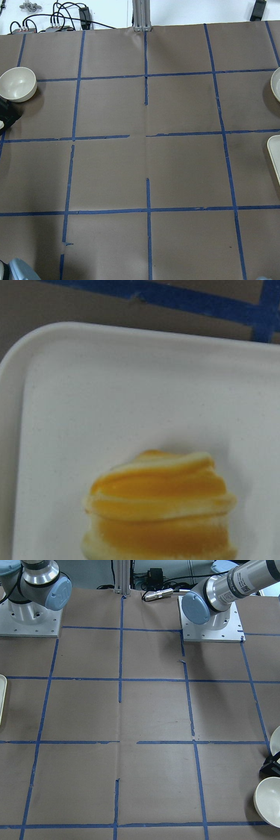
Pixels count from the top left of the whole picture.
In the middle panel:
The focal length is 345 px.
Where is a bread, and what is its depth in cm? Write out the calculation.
Location: (157, 533)
Endpoints: (81, 544), (232, 544)
Size in the image = 232 - 81 = 151 px
True size: about 6.4 cm
Depth = focal length * true size / size in the image = 345 * 6.4 / 151 = 14.6 cm
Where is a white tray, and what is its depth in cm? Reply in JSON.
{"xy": [113, 392], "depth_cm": 16.4}
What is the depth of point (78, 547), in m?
0.173
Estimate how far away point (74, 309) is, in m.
0.161
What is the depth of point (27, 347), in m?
0.157
